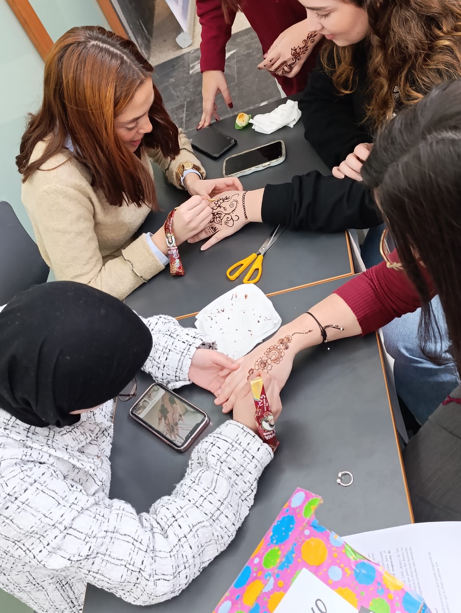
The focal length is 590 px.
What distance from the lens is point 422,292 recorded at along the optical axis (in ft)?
2.98

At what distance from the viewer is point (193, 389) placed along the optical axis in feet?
4.41

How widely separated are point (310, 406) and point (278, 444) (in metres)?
0.10

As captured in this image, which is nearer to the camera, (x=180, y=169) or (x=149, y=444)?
(x=149, y=444)

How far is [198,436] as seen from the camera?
4.12 ft

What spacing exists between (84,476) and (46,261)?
0.85m

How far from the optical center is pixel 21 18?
3101mm

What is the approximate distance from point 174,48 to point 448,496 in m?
3.89

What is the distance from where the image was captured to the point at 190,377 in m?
1.33

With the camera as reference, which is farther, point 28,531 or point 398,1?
point 398,1

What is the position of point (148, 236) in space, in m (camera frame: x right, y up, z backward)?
(-0.22, 0.19, -1.62)

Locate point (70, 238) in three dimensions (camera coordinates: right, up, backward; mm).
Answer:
(-426, 182, -1584)

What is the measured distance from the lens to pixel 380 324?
126 cm

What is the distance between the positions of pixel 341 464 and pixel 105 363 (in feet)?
1.52

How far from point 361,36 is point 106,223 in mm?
845

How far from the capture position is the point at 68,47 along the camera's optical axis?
1508 mm

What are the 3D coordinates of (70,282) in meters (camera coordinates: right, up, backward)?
(-0.29, 0.04, -1.07)

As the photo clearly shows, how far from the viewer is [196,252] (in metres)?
1.65

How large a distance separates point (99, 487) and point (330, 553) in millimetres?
472

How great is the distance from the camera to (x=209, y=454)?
1131 millimetres

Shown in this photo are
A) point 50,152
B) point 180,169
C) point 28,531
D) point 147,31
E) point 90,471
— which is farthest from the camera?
point 147,31

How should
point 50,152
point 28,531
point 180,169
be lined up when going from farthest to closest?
point 180,169 > point 50,152 > point 28,531

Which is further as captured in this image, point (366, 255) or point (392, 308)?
point (366, 255)
